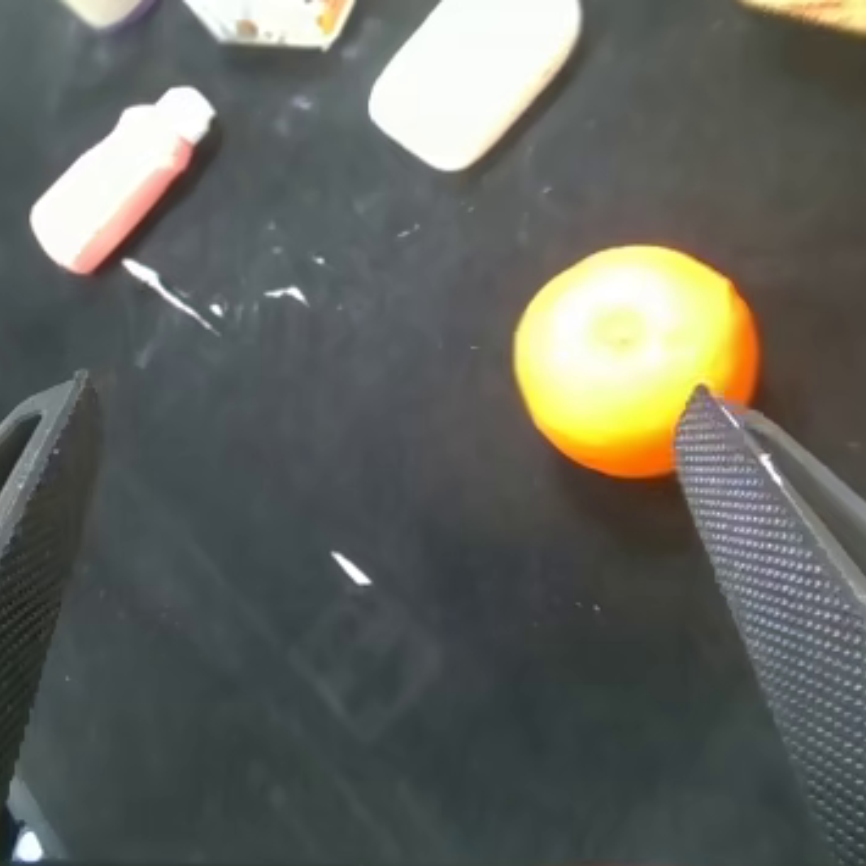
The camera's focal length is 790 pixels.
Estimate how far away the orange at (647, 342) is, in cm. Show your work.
Real size ≈ 7.2 cm
Edge pixels: (544, 433), (724, 276)
Size in the image = √((724 - 544)² + (433 - 276)²) = 239 px
Depth = focal length · real size / size in the image = 790 · 7.2 / 239 = 23.8 cm
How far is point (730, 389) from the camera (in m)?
0.235
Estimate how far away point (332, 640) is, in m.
0.318
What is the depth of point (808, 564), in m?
0.091
